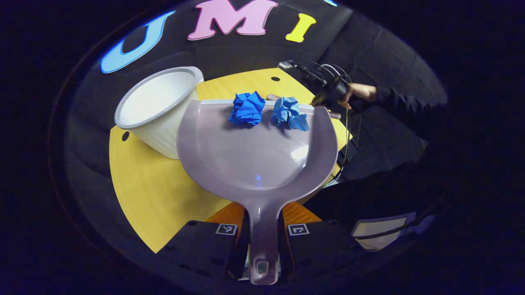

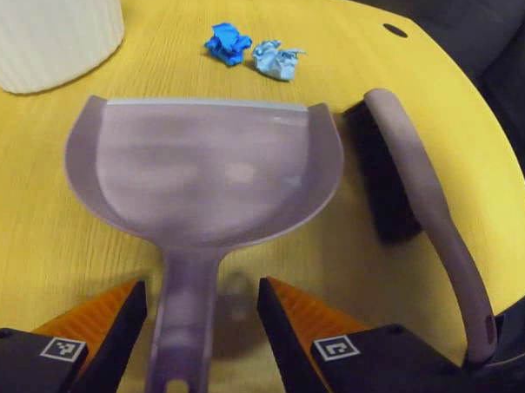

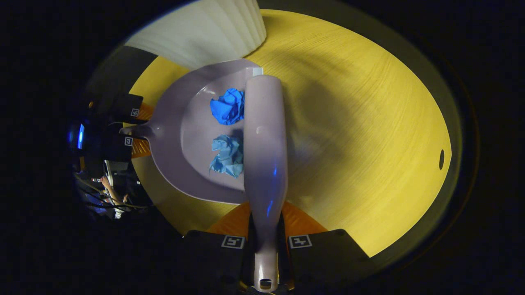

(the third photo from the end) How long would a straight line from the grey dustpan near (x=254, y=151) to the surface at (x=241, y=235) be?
10.6 cm

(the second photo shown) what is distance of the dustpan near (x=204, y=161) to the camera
18.8 cm

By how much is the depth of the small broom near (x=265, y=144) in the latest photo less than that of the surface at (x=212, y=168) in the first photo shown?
4.7 cm

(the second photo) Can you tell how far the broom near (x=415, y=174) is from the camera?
17.2 cm

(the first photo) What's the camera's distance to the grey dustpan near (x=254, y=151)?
15.5 cm

